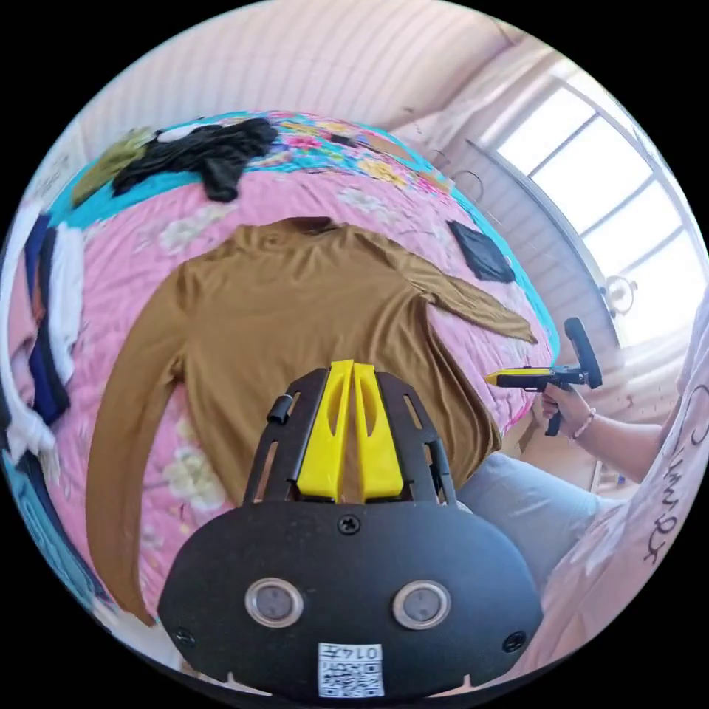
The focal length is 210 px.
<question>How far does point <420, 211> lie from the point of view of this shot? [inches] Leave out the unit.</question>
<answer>23.3</answer>
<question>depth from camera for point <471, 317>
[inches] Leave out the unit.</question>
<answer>18.4</answer>
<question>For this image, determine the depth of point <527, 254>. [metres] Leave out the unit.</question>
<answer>1.152</answer>
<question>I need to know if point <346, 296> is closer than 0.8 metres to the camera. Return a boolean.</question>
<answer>True</answer>
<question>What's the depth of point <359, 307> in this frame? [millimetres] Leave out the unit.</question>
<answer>362</answer>
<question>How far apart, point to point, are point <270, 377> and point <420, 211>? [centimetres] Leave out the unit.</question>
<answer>71.6</answer>
